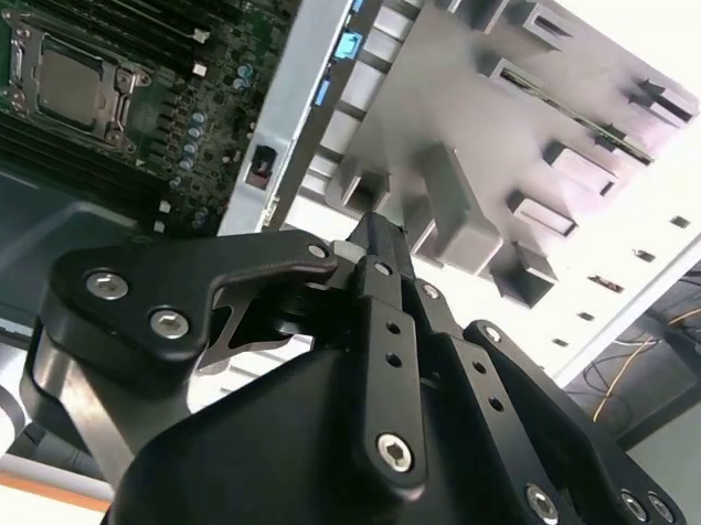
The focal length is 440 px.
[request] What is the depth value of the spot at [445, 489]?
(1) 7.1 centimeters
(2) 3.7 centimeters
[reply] 1
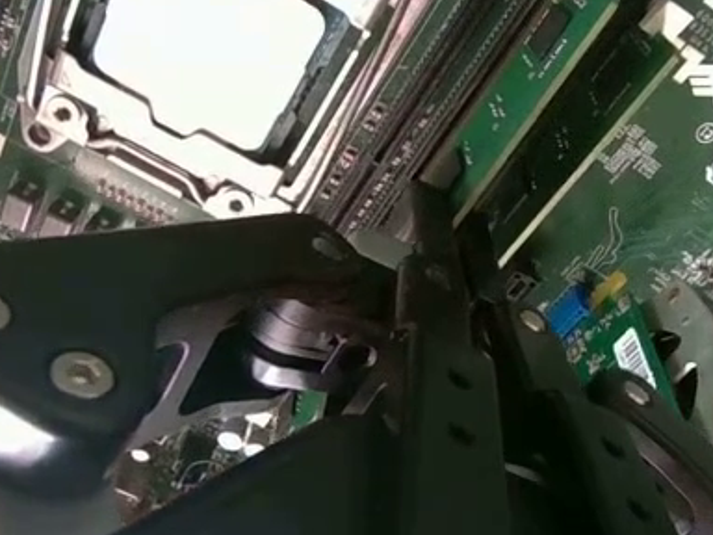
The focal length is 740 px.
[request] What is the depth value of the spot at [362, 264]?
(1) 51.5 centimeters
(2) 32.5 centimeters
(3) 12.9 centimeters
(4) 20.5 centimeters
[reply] 3
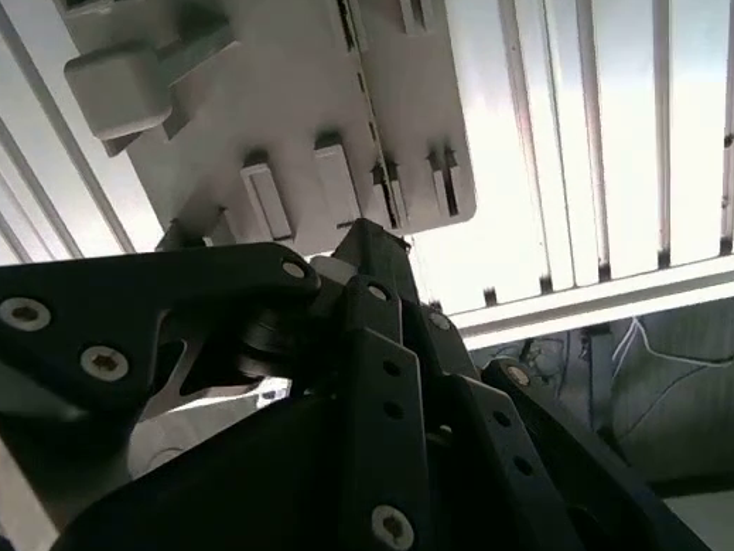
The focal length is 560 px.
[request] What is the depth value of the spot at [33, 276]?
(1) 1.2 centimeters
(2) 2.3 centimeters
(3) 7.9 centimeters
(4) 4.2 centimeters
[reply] 3
